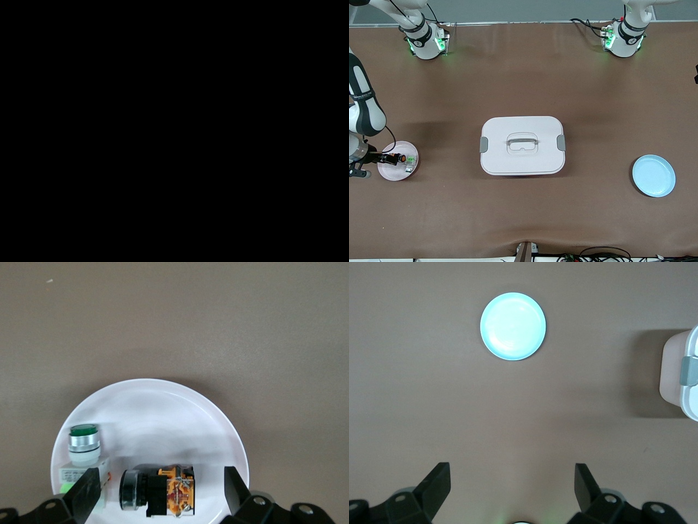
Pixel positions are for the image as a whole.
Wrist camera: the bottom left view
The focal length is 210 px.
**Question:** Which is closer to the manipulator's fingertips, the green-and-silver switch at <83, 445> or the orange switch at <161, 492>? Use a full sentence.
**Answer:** From the fingertips, the nearer of the green-and-silver switch at <83, 445> and the orange switch at <161, 492> is the orange switch.

